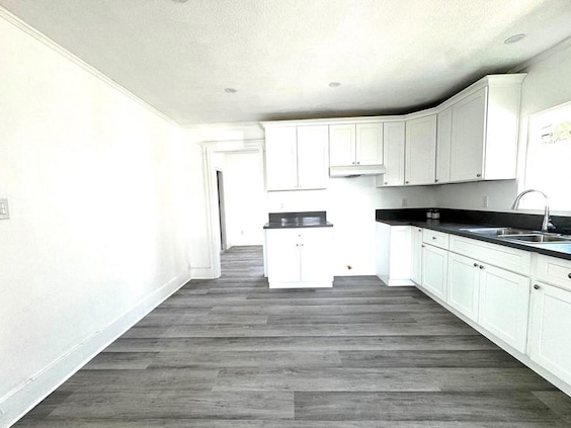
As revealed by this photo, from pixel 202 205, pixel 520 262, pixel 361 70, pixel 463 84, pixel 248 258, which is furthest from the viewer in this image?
pixel 248 258

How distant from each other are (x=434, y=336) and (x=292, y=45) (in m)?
2.77

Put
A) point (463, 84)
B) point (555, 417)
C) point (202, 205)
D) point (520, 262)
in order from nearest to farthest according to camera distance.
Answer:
1. point (555, 417)
2. point (520, 262)
3. point (463, 84)
4. point (202, 205)

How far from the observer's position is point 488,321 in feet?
7.15

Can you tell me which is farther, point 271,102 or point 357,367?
point 271,102

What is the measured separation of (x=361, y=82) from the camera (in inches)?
110

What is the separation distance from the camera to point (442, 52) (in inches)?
88.7

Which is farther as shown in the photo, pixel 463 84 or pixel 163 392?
pixel 463 84

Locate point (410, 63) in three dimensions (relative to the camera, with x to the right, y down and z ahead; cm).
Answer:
(112, -135, 242)

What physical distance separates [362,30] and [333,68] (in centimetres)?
55

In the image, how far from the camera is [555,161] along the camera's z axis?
2.41 m

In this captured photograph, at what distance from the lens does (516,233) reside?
2541 millimetres

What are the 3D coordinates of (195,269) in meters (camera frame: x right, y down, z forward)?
(-1.51, 0.94, 4.20)

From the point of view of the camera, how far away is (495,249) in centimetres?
211

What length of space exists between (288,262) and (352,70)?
94.6 inches

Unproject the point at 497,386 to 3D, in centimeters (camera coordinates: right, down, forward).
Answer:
(142, 116, 172)

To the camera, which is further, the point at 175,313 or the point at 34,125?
the point at 175,313

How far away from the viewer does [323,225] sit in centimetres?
358

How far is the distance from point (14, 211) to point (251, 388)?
1.90m

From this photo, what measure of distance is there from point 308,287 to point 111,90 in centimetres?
325

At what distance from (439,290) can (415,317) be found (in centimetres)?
45

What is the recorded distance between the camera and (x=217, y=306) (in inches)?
122

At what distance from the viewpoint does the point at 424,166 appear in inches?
141
